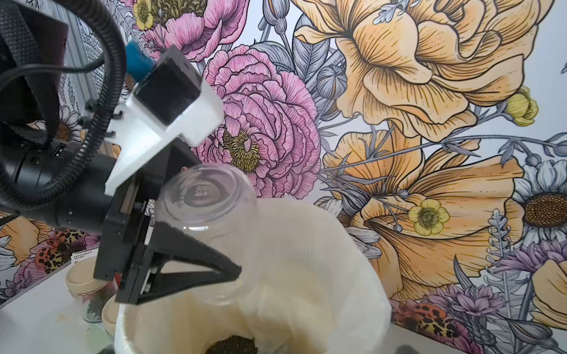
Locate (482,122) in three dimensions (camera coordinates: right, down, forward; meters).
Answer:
(0.278, -0.069, 0.430)

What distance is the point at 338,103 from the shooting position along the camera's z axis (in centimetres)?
49.4

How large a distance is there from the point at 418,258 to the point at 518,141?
0.757ft

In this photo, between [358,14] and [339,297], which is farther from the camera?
[358,14]

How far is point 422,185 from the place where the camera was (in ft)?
1.600

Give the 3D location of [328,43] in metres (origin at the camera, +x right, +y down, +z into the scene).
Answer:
(0.068, -0.196, 0.468)

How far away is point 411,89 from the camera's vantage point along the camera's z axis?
449 millimetres

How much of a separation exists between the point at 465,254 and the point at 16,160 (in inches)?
23.79

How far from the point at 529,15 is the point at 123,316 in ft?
1.781

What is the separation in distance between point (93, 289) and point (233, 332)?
297 millimetres

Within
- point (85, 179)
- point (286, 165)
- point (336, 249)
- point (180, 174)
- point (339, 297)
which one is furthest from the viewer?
point (286, 165)

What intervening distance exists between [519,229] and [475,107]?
19.2cm

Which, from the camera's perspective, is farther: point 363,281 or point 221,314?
point 221,314

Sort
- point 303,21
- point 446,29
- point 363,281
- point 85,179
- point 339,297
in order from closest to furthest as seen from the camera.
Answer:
point 85,179, point 363,281, point 339,297, point 446,29, point 303,21

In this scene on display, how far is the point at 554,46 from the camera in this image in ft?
1.249

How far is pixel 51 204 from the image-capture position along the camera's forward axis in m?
0.166

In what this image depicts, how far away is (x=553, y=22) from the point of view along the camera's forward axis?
37.5 centimetres

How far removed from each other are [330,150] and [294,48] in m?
0.175

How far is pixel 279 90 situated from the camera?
1.720 ft

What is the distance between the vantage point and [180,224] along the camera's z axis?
202mm

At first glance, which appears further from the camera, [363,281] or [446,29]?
[446,29]

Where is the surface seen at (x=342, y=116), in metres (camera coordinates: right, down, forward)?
(0.099, -0.094, 0.498)

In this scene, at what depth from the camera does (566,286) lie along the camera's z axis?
0.461 metres
